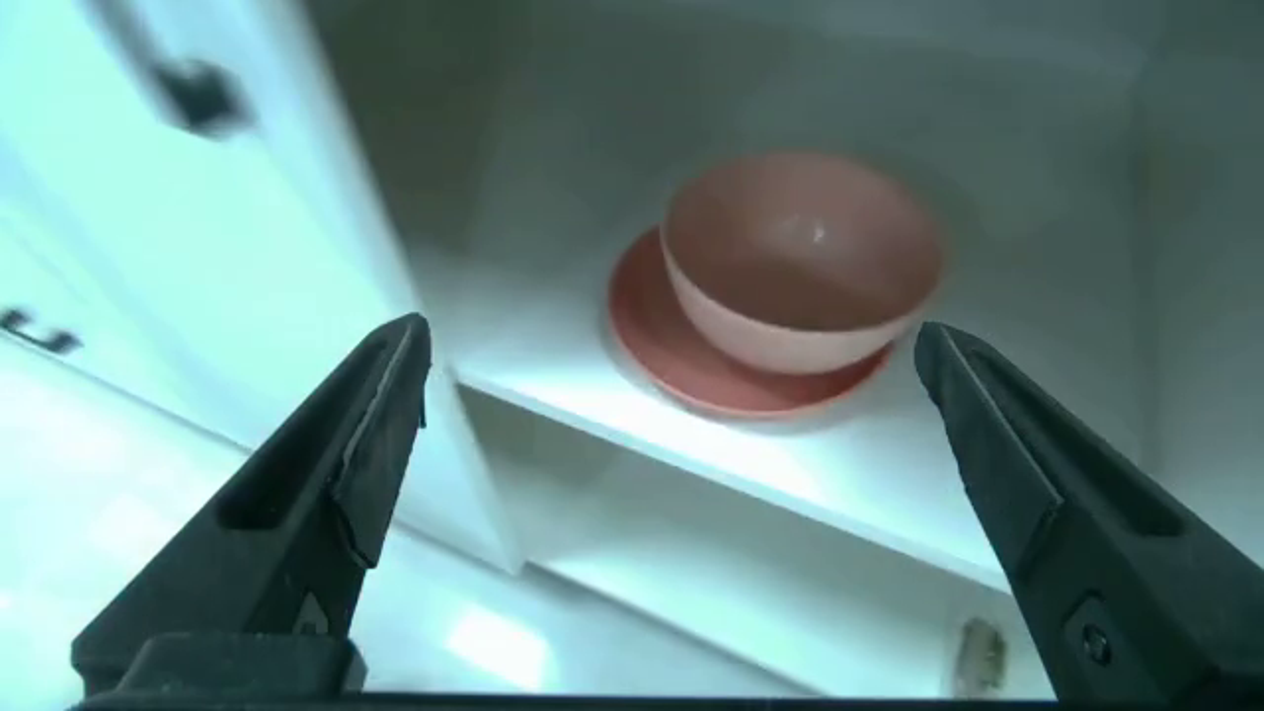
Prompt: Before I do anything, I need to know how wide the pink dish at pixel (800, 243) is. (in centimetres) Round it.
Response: approx. 14 centimetres

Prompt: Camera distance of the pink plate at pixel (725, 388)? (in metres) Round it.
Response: approx. 0.34 metres

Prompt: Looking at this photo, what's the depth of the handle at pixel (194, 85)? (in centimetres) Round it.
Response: approx. 22 centimetres

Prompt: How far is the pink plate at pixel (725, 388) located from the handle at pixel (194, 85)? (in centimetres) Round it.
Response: approx. 26 centimetres

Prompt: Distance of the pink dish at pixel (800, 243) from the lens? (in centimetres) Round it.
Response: approx. 39 centimetres

